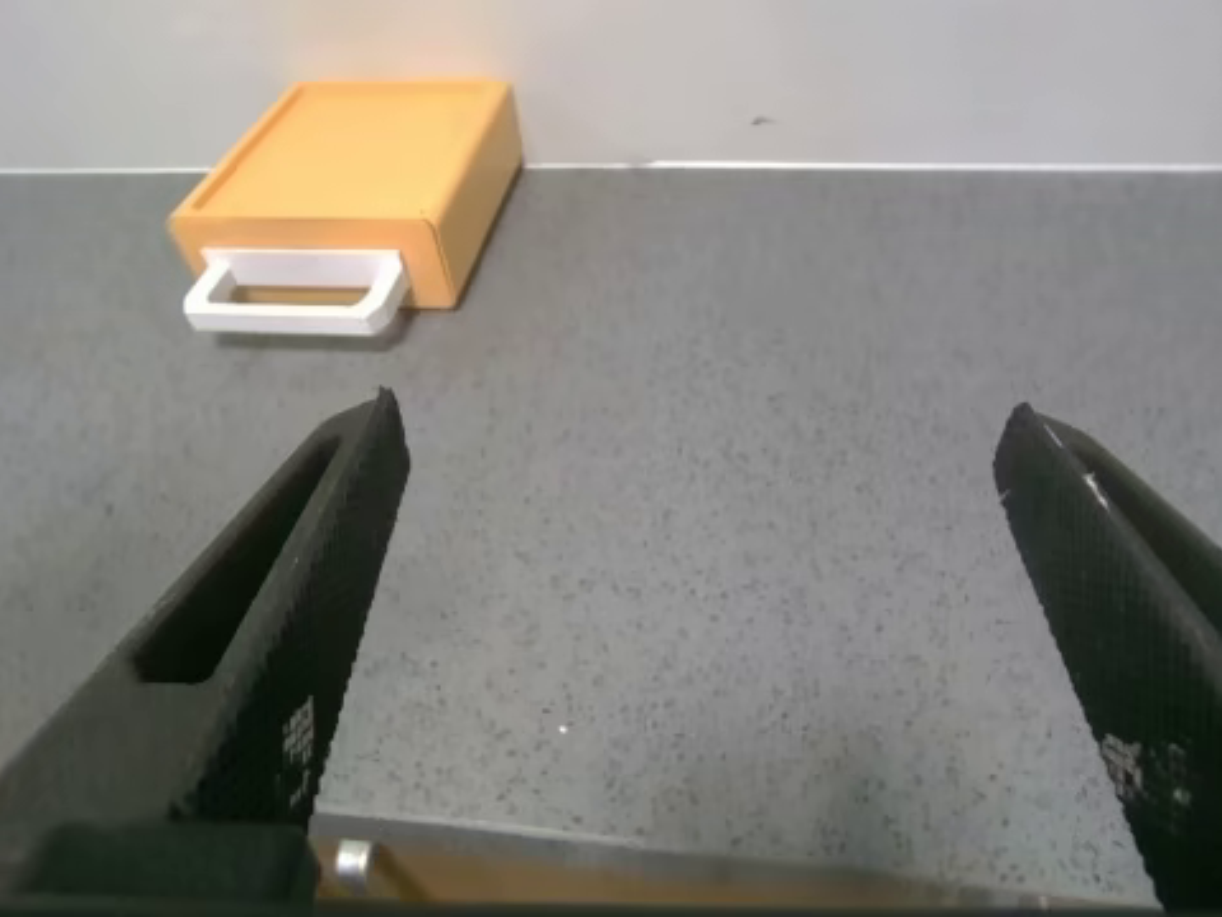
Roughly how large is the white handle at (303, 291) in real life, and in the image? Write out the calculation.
Physical size ≈ 15.3 cm
Endpoints: (189, 290), (403, 293)
Size in the image = √((403 - 189)² + (293 - 290)²) = 214 px
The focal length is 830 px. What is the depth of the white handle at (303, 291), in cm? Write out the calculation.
Depth = focal length · physical size / size in the image = 830 · 15.3 / 214 = 59.3 cm
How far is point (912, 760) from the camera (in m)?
0.354
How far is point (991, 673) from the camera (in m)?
0.378
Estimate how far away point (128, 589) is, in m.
0.455
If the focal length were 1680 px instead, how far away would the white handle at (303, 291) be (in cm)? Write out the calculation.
Depth = focal length · physical size / size in the image = 1680 · 15.3 / 214 = 120.1 cm
